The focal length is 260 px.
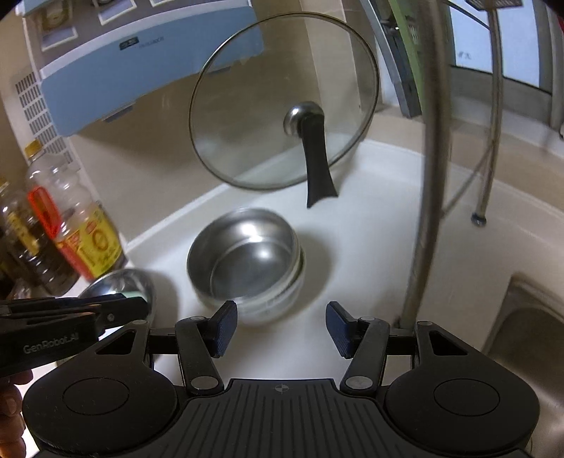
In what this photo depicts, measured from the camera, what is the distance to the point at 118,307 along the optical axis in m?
0.150

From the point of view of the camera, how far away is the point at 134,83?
236 millimetres

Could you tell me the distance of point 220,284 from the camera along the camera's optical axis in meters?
0.292

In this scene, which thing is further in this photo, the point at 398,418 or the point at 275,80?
the point at 275,80

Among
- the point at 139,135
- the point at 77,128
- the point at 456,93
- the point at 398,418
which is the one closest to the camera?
the point at 398,418

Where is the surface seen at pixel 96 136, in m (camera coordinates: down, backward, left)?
(-0.153, -0.291, 0.263)

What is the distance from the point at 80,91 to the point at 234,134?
10.90 inches

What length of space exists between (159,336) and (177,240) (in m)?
0.381

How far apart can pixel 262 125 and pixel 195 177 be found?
15.6 cm

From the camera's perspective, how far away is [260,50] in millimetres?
312

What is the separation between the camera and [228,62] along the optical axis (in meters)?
0.293

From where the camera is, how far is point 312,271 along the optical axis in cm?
34.6

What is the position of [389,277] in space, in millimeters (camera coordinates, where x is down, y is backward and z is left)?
(44, -306, -139)

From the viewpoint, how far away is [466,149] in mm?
330

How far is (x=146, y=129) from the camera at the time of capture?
33.5cm

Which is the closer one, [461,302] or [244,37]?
[461,302]

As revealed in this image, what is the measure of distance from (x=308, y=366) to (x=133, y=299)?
7.10 inches

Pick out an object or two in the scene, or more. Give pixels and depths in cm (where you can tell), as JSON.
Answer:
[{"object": "glass lid", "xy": [247, 106]}, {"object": "curved faucet", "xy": [427, 176], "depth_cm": 13.5}, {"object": "wide steel bowl", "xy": [116, 282], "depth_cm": 36.9}, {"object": "steel sink", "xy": [522, 335]}]
